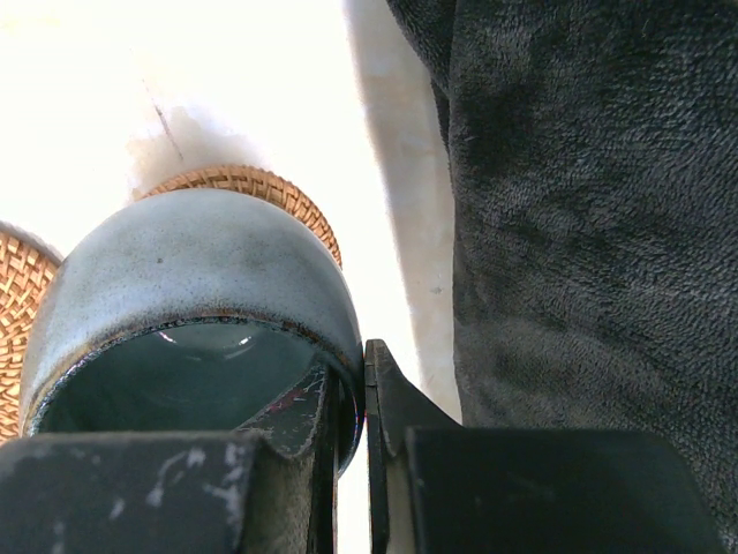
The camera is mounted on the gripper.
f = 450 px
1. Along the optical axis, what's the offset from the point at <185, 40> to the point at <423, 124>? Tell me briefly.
Just about 3.8 centimetres.
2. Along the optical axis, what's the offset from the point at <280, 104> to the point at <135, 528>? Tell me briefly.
Just about -15.5 centimetres.
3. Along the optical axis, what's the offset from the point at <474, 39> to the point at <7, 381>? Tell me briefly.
Just about 6.3 centimetres.
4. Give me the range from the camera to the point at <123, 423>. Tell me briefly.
The depth is 14.1 centimetres.
